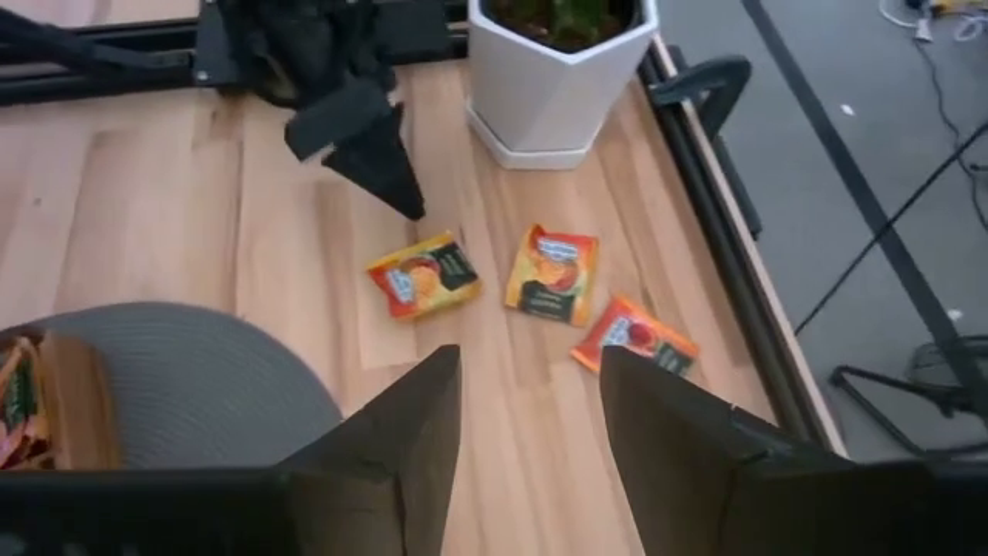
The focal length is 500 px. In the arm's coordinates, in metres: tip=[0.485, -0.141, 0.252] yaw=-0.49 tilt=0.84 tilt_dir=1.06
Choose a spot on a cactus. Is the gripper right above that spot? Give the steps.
Cactus: at (559, 70)
Going straight down, the gripper lands at: (496, 484)
Error right in the image ≈ 0.039 m
Error up in the image ≈ 0.244 m
Image right, in the arm's axes = (cos(yaw), sin(yaw)) = (cos(-0.49), sin(-0.49)) = (0.882, -0.471)
Image up, in the arm's axes = (-sin(yaw), cos(yaw)) = (0.471, 0.882)
Move = error right × image right + error up × image up = 0.039 × (0.882, -0.471) + 0.244 × (0.471, 0.882) = (0.149, 0.197) m
New position = tip + move = (0.485, -0.141) + (0.149, 0.197) = (0.634, 0.056) m
Distance to move = √(0.149² + 0.197²) = 0.247 m
Lined up (within 0.02 m)? 0.247 ≥ 0.02, so no
